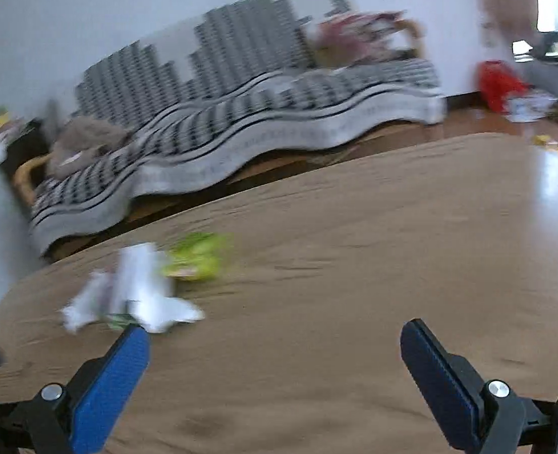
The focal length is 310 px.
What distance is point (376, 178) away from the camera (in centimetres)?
43.0

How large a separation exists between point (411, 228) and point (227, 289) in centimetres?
21.5

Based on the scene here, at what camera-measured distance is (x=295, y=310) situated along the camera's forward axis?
0.921 feet

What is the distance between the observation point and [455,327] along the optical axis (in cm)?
21.4

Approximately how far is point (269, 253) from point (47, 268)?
0.518 m

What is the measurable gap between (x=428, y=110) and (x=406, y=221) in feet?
2.730

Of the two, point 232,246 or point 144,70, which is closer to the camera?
point 232,246

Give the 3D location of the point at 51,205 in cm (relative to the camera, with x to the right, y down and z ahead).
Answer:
(-84.9, -9.1, 93.4)

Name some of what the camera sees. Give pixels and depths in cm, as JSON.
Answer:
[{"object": "green wrapper", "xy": [199, 259], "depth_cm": 33.0}, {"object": "table", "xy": [375, 288], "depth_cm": 27.5}, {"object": "white wrappers", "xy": [133, 298], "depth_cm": 28.3}]

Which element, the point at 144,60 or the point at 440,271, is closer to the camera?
the point at 440,271

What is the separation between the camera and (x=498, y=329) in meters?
0.196

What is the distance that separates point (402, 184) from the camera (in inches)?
15.72

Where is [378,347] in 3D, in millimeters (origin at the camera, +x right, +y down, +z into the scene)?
(80, 95, 225)

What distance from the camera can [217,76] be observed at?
1.290 m

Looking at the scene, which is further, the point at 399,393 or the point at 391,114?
the point at 391,114

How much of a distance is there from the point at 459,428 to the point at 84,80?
1785mm

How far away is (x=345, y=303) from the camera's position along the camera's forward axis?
0.893 ft

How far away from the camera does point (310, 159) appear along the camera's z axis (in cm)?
99.6
